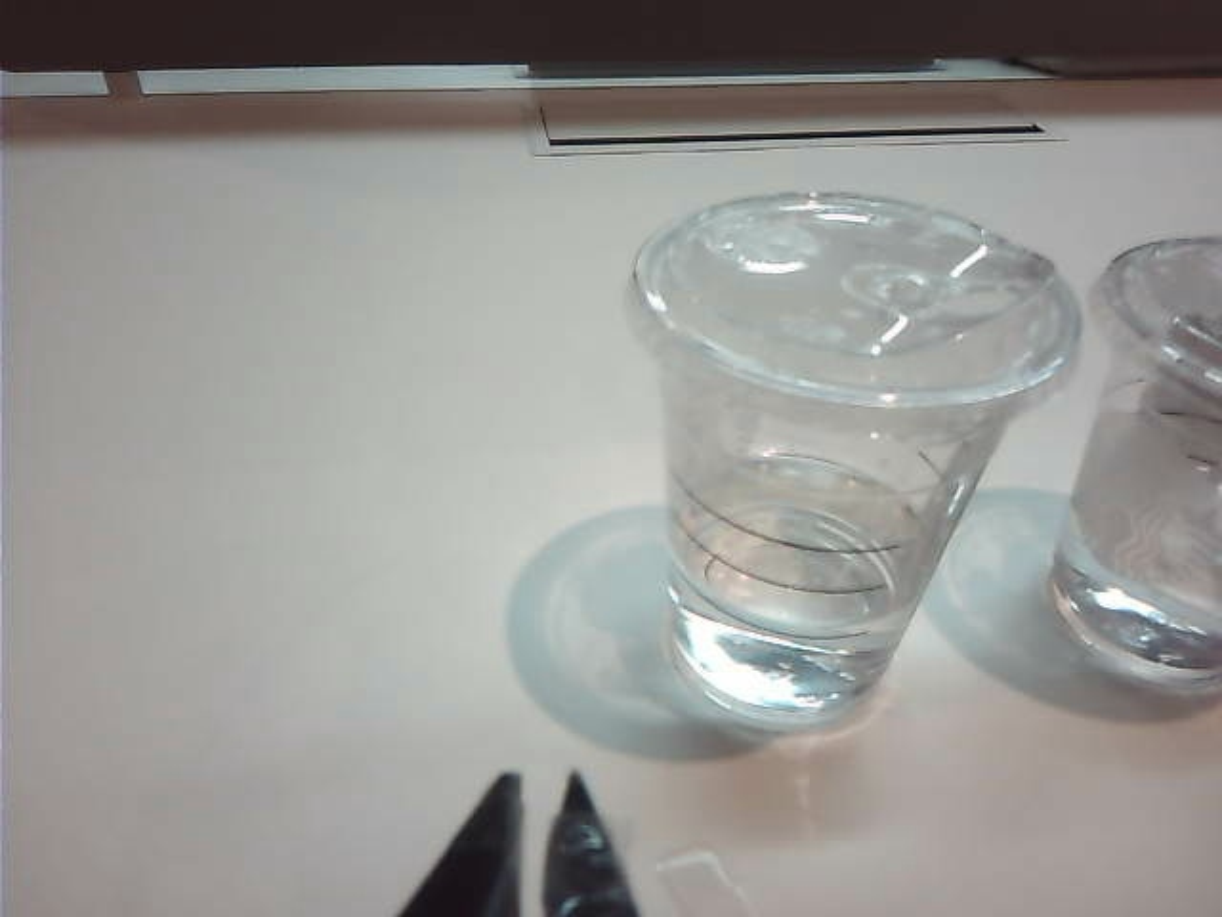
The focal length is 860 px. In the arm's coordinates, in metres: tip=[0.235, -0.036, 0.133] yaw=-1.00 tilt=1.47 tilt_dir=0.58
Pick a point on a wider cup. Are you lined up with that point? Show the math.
Wider cup: at (841, 461)
Where the gripper would land, going straight down: below the picture
Gap right in the picture ≈ 0.051 m
Gap up in the picture ≈ 0.089 m
Picture right, in the arm's axes = (cos(yaw), sin(yaw)) = (cos(-1.00), sin(-1.00)) = (0.540, -0.841)
Picture up, in the arm's axes = (-sin(yaw), cos(yaw)) = (0.841, 0.540)
Move = gap right × picture right + gap up × picture up = 0.051 × (0.540, -0.841) + 0.089 × (0.841, 0.540) = (0.102, 0.005) m
Target = tip + move = (0.235, -0.036) + (0.102, 0.005) = (0.337, -0.031) m
Distance to move = √(0.102² + 0.005²) = 0.102 m
Lined up (within 0.02 m)? 0.102 ≥ 0.02, so no
